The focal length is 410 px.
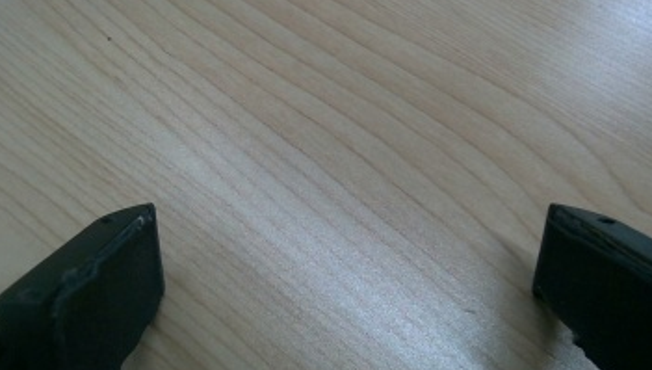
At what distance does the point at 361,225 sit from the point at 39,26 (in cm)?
13.4

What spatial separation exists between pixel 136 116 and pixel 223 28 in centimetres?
4.5

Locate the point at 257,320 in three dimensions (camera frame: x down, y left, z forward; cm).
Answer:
(3.2, 1.6, 9.5)

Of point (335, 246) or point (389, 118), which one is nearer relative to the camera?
point (335, 246)

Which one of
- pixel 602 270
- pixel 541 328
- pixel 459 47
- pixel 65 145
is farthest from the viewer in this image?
pixel 459 47

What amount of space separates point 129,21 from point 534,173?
0.468 ft

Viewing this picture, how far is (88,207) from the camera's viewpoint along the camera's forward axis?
107 millimetres

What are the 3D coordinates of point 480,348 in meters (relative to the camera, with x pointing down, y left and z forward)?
(0.038, -0.035, 0.093)

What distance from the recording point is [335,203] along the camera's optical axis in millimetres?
110

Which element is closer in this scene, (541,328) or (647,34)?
(541,328)

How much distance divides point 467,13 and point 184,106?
0.339 feet

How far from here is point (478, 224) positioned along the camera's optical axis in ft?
0.354

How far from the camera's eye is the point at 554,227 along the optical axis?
7.9cm

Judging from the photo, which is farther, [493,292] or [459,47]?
[459,47]

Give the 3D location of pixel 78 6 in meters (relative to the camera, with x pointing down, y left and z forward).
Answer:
(-0.066, 0.091, 0.146)

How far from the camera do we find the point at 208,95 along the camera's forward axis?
4.99 inches

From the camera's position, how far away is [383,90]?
0.424ft

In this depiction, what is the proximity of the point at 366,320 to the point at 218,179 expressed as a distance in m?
0.055

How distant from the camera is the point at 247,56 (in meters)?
0.135

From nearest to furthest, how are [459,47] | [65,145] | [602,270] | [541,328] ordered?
1. [602,270]
2. [541,328]
3. [65,145]
4. [459,47]

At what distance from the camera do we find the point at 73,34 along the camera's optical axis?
0.139 m

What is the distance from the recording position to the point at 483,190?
0.370ft

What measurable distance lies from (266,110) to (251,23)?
39mm
